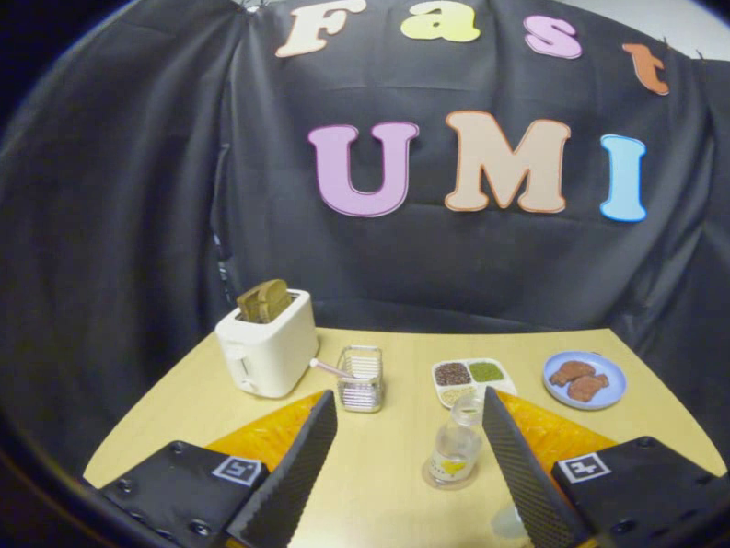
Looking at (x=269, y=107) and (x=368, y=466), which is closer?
(x=368, y=466)

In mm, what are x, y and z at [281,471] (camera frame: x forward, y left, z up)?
(75, 31, -72)

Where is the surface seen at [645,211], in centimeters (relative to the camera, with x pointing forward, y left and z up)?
(62.1, -86.5, 23.9)

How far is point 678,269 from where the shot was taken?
1.984ft

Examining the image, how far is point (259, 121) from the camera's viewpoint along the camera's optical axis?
2.562ft

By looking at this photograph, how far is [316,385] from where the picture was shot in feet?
1.80

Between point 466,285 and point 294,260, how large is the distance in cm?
52.1

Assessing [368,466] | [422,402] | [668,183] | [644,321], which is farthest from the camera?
[644,321]

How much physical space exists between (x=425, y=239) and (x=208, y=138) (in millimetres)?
771

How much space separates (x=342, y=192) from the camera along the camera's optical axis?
822mm

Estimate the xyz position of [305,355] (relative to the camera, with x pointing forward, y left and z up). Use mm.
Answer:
(586, 126, -188)

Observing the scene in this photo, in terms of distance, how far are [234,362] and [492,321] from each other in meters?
0.72

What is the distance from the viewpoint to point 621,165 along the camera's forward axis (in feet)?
1.99

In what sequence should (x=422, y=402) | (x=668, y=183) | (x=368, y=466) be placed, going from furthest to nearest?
(x=668, y=183)
(x=422, y=402)
(x=368, y=466)

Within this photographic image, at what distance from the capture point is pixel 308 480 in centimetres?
9.0

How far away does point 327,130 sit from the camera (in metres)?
0.77

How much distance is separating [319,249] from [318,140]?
36.6cm

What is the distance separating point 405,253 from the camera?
2.763 ft

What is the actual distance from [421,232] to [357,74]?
583 millimetres

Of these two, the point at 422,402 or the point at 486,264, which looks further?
the point at 486,264

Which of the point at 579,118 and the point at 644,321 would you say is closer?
the point at 579,118

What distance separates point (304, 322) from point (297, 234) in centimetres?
39.4

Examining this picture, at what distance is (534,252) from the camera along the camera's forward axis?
75.7 centimetres
